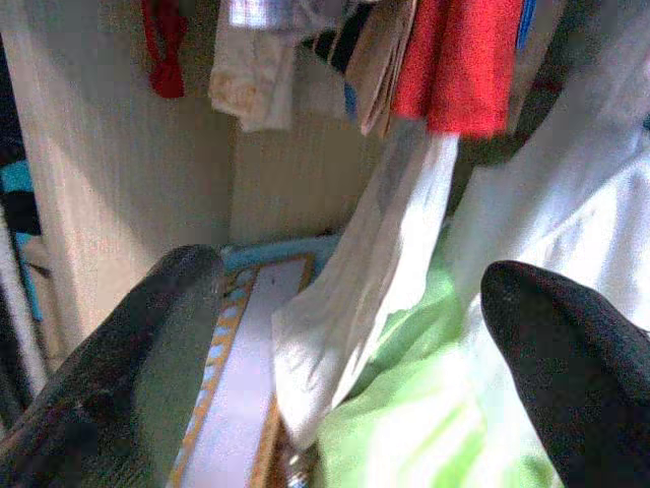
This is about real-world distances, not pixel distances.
Prompt: Any idea how far point (116, 170) is from point (600, 365)?
Response: About 0.476 m.

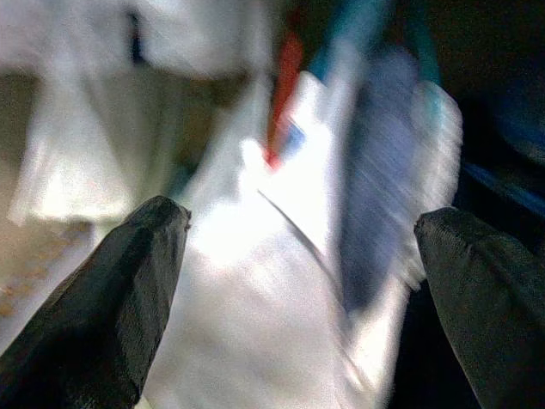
Prompt: Any idea how far point (137, 263) is from point (434, 231)?
Response: About 0.074 m.

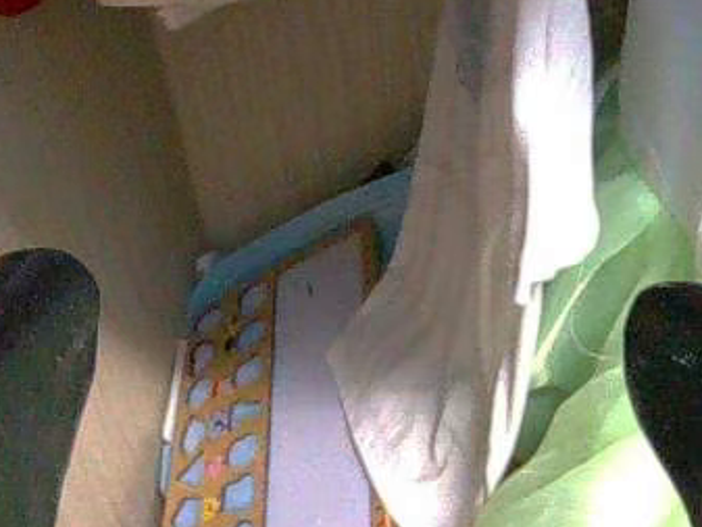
Prompt: Any idea how far point (446, 203) is from point (215, 440)?
Response: About 0.277 m.

